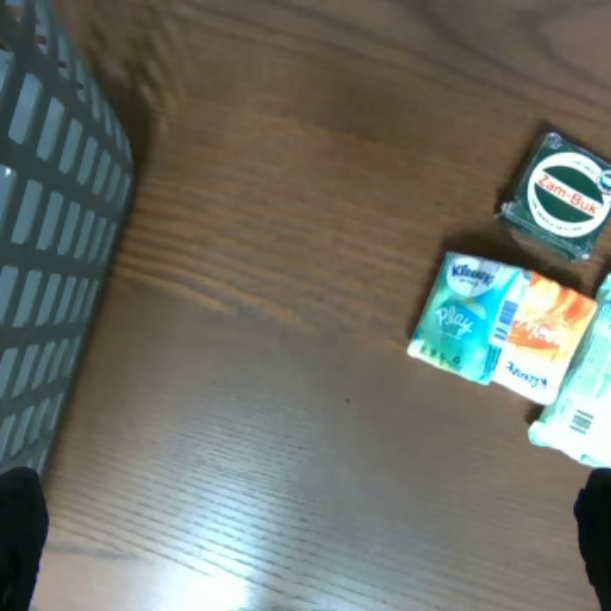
Which of the mint wipes pack at pixel (477, 294) and the dark green round-labelled Zam-Buk tin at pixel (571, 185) is closer to the fingertips of the robot arm?
Answer: mint wipes pack
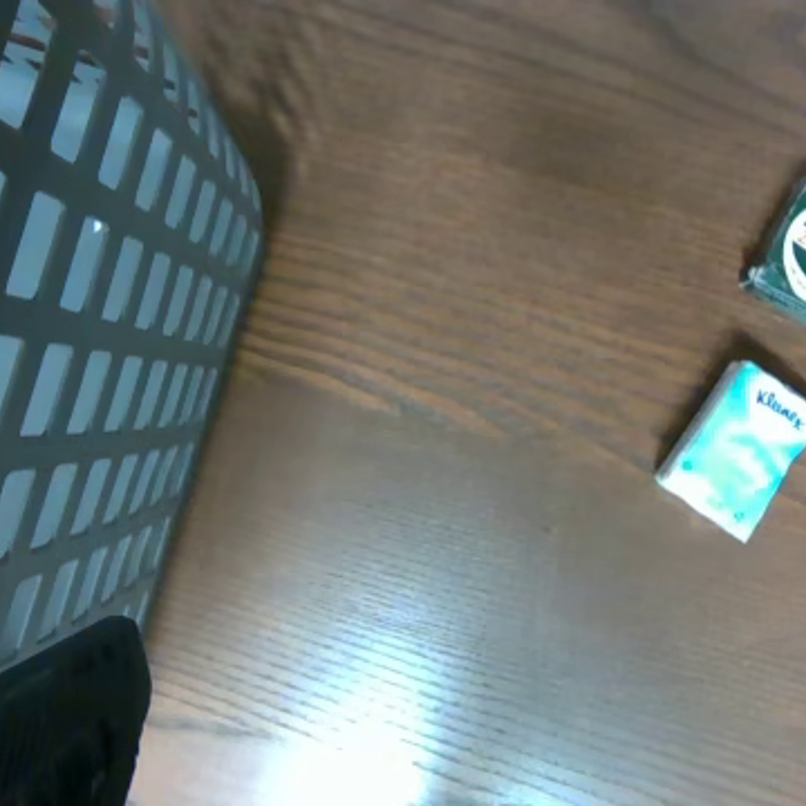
Which of the grey lattice-walled plastic basket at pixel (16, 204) and the mint wipes pack is closer to the fingertips of the robot arm?
Answer: grey lattice-walled plastic basket
